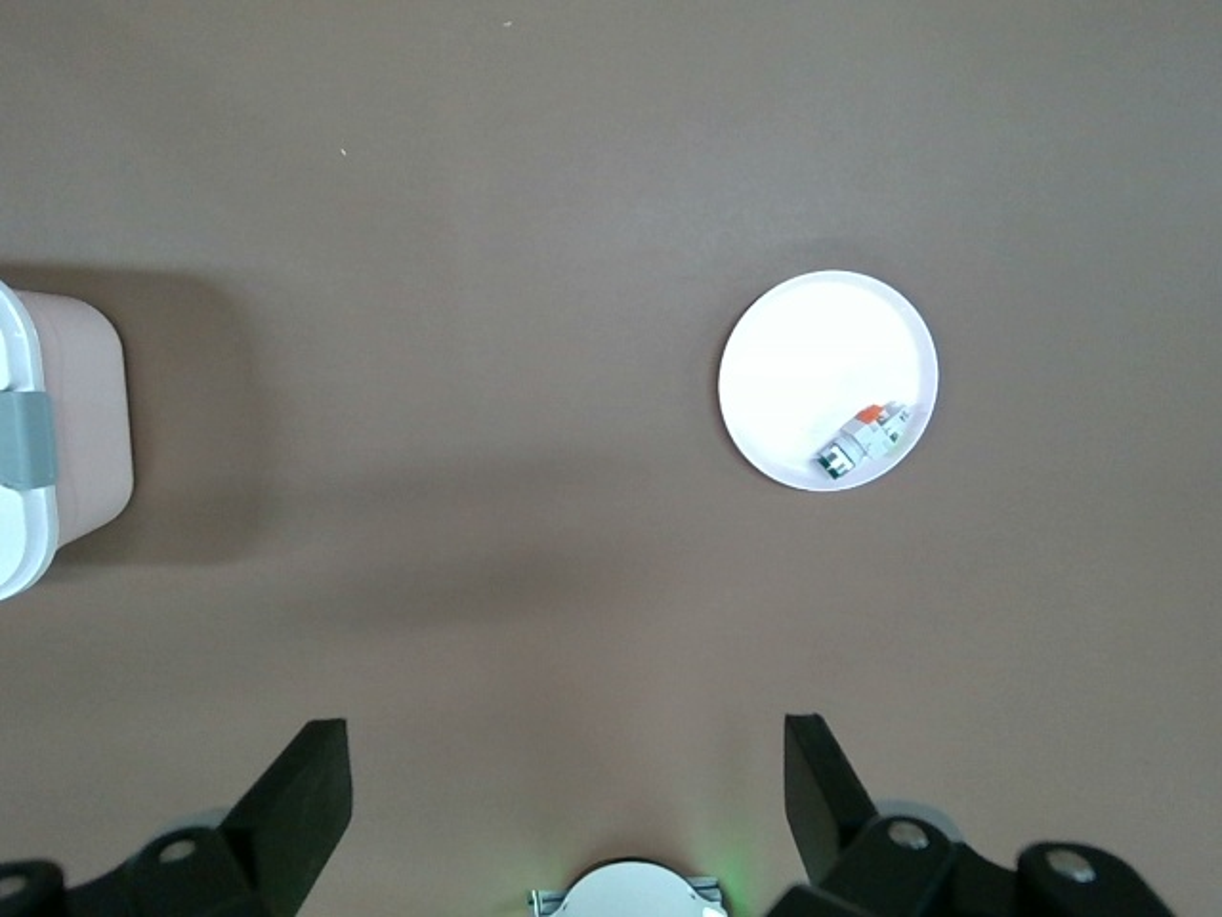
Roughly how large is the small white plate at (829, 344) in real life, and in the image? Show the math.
Physical size: about 18.2 cm
Edge pixels: (828, 272), (828, 490)
Size in the image = 490 - 272 = 218 px
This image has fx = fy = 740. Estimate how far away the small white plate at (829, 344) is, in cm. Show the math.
Distance = focal length * physical size / size in the image = 740 * 18.2 / 218 = 61.8 cm
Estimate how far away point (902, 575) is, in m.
0.665
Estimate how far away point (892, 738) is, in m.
0.693
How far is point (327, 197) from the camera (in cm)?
60.5
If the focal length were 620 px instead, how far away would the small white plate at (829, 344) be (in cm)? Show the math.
Distance = focal length * physical size / size in the image = 620 * 18.2 / 218 = 51.8 cm
